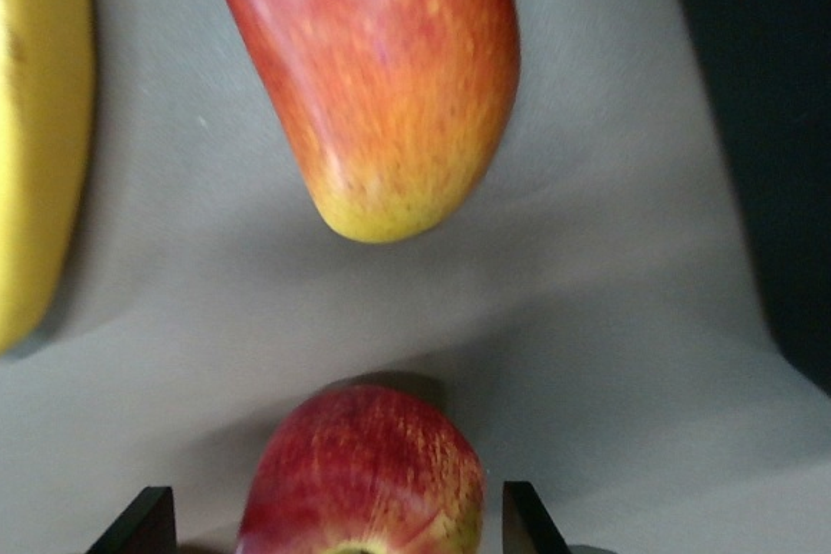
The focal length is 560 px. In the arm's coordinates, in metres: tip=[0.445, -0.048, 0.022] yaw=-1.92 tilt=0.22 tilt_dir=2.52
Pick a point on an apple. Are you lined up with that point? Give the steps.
Apple: at (360, 511)
Spot straight below the gripper: (342, 496)
Offset right in the picture ≈ 0.008 m
Offset up in the picture ≈ 0.016 m (measured in the arm's xy plane; from this camera angle, the point appears below the landing spot)
Picture right, in the arm's axes = (cos(yaw), sin(yaw)) = (cos(-1.92), sin(-1.92)) = (-0.342, -0.940)
Picture up, in the arm's axes = (-sin(yaw), cos(yaw)) = (0.940, -0.342)
Move = offset right · picture right + offset up · picture up = 0.008 · (-0.342, -0.940) + 0.016 · (0.940, -0.342) = (0.012, -0.013) m
Target = tip + move = (0.445, -0.048) + (0.012, -0.013) = (0.457, -0.061) m
Length of the move = √(0.012² + (-0.013)²) = 0.018 m
Lined up (within 0.02 m)? 0.018 < 0.02, so yes
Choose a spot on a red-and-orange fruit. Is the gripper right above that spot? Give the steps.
Red-and-orange fruit: at (380, 73)
Spot straight below the gripper: (342, 496)
Offset right in the picture ≈ 0.014 m
Offset up in the picture ≈ 0.116 m
Picture right, in the arm's axes = (cos(yaw), sin(yaw)) = (cos(-1.92), sin(-1.92)) = (-0.342, -0.940)
Picture up, in the arm's axes = (-sin(yaw), cos(yaw)) = (0.940, -0.342)
Move = offset right · picture right + offset up · picture up = 0.014 · (-0.342, -0.940) + 0.116 · (0.940, -0.342) = (0.104, -0.053) m
Target = tip + move = (0.445, -0.048) + (0.104, -0.053) = (0.549, -0.101) m
Length of the move = √(0.104² + (-0.053)²) = 0.117 m
Lined up (within 0.02 m)? 0.117 ≥ 0.02, so no
